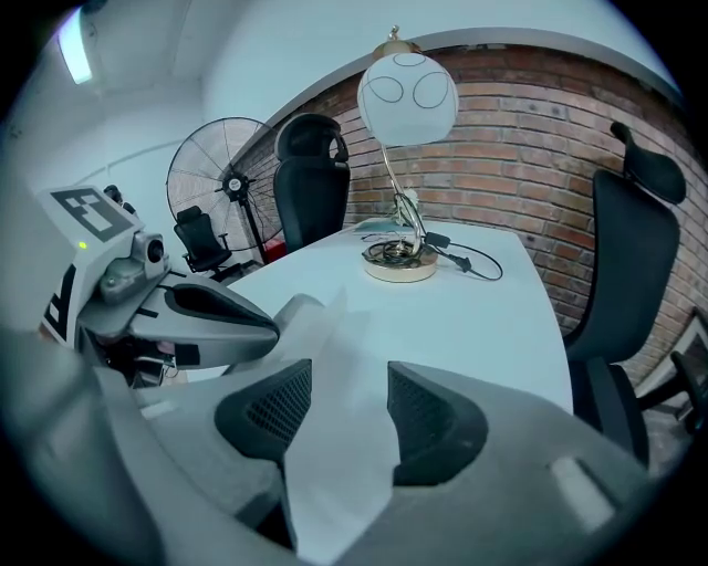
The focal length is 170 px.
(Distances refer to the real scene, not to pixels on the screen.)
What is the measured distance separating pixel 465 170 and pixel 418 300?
58.7 cm

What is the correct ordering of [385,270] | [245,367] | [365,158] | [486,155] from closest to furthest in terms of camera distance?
[245,367]
[385,270]
[486,155]
[365,158]

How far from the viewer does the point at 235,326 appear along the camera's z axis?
103 mm

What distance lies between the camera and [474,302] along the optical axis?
0.217m

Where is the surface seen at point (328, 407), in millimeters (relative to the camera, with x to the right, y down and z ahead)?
(-20, 115, 130)

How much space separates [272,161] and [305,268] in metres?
1.280

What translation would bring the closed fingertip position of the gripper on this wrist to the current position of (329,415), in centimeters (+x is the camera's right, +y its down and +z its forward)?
(-1.2, 6.5, 1.7)

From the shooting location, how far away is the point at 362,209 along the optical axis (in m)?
0.848

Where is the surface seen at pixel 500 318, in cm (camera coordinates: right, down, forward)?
(20.2, 5.3, 18.0)

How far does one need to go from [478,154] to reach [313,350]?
758mm

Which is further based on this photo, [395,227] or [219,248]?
[219,248]

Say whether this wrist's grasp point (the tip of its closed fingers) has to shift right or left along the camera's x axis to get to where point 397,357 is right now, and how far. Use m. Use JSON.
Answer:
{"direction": "right", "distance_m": 0.057}

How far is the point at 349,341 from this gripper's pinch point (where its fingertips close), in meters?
0.090

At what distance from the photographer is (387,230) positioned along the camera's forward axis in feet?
1.751

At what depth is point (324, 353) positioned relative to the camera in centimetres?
18.3

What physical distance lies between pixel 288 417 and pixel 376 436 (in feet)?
0.276

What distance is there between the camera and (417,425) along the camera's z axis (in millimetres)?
72

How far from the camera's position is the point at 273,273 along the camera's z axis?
1.258ft

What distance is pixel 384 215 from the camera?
78.3 centimetres

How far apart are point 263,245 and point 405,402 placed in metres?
1.248

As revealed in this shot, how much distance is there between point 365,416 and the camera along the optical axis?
0.120 meters

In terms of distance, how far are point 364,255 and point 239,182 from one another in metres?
0.950

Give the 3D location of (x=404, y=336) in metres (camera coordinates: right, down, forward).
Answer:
(0.063, 0.067, 0.189)

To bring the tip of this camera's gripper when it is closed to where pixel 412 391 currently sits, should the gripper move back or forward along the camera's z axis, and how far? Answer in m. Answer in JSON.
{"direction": "back", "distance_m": 0.028}

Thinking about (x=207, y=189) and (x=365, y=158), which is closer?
(x=365, y=158)

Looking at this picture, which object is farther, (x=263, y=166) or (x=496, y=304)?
(x=263, y=166)

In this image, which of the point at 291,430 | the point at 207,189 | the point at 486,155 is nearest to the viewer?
the point at 291,430
